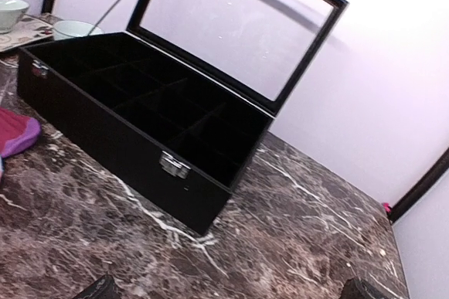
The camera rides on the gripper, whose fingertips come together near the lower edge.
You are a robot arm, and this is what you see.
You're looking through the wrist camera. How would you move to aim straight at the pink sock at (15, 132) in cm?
Left: 26.7 centimeters; up: 1.1 centimeters

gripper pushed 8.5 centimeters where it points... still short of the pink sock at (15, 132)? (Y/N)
Y

